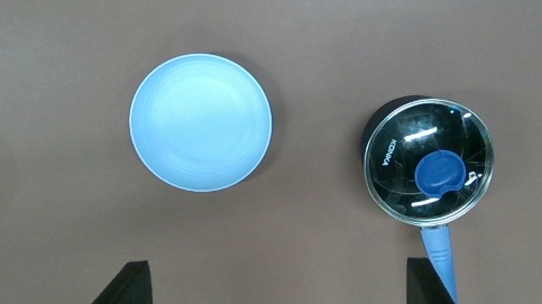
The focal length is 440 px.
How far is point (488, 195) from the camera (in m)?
0.649
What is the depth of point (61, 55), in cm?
62.2
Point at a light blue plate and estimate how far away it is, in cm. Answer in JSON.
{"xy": [201, 119], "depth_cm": 63.4}
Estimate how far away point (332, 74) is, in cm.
62.9
